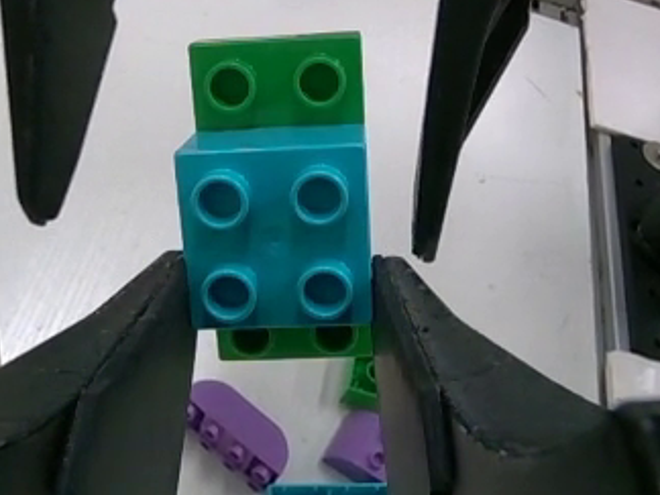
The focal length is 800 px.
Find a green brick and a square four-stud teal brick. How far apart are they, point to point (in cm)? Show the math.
Green brick: at (302, 80), depth ≈ 14.7 cm
Square four-stud teal brick: at (271, 198), depth ≈ 13.3 cm
Offset across the image ≈ 2.2 cm
Depth offset = 14.7 - 13.3 = 1.4 cm
Total distance = sqrt(offset across the image^2 + depth offset^2) = sqrt(2.2^2 + 1.4^2) = 2.6 cm
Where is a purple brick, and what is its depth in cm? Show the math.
Location: (231, 426)
Edge pixels: (218, 452), (256, 407)
Size in pixels = sqrt((256 - 218)^2 + (452 - 407)^2) = 59 px
Actual size ≈ 3.0 cm
Distance = focal length * actual size / size in pixels = 800 * 3.0 / 59 = 40.7 cm
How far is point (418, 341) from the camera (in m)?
0.098
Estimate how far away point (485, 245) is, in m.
0.544
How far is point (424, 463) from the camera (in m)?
0.079
